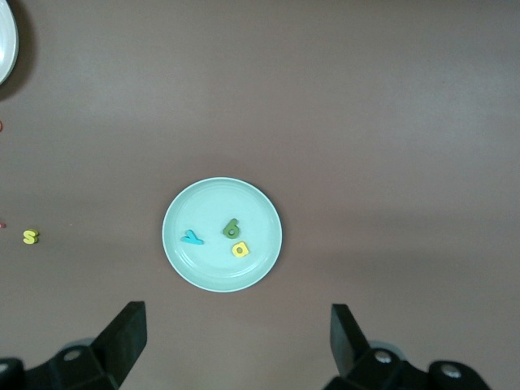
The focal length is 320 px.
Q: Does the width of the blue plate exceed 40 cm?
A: no
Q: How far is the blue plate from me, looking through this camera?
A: 54 cm
